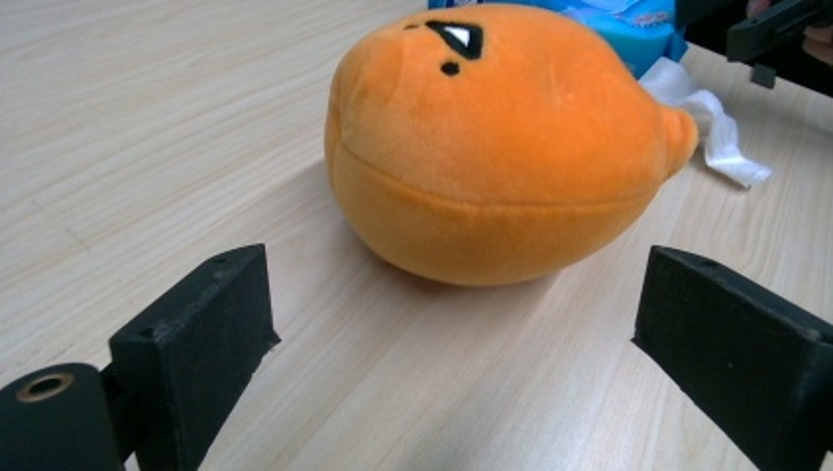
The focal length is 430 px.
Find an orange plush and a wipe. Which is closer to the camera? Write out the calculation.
Orange plush: at (503, 148), depth ≈ 12.8 cm
Wipe: at (666, 81), depth ≈ 29.1 cm
Compare the depths: 12.8 < 29.1
Answer: orange plush
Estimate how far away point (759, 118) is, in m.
0.362
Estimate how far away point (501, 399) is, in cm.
17.0
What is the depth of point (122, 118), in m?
0.245
